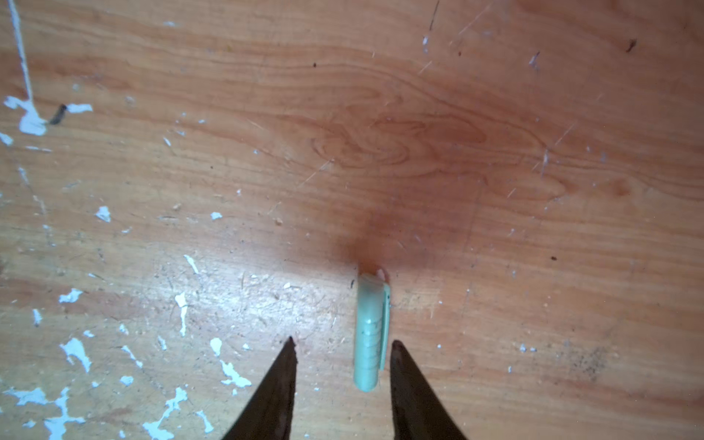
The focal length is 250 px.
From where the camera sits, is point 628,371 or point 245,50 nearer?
point 245,50

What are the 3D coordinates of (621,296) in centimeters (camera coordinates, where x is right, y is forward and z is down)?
(15.4, 14.9, 4.1)

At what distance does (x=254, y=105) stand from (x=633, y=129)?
0.184 meters

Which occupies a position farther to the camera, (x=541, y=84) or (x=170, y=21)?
(x=541, y=84)

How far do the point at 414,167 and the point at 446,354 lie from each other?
103 millimetres

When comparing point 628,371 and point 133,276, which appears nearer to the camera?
point 133,276

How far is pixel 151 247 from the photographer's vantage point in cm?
11.7

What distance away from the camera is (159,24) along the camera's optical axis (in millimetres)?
97

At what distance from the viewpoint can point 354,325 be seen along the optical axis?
0.136 metres

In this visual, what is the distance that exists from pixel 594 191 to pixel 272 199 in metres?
0.164

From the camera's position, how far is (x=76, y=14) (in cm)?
9.3

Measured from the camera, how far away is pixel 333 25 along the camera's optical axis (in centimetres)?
10.3

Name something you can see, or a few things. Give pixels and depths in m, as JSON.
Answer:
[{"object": "pale green pen cap", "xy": [369, 332], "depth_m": 0.119}]

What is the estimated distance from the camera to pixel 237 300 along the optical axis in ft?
0.415

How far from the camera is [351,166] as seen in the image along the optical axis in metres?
0.117

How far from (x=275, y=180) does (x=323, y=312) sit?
0.069 m

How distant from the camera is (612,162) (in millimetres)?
130

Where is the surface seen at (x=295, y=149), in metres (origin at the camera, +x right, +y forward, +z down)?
(-0.027, 0.113, -0.031)
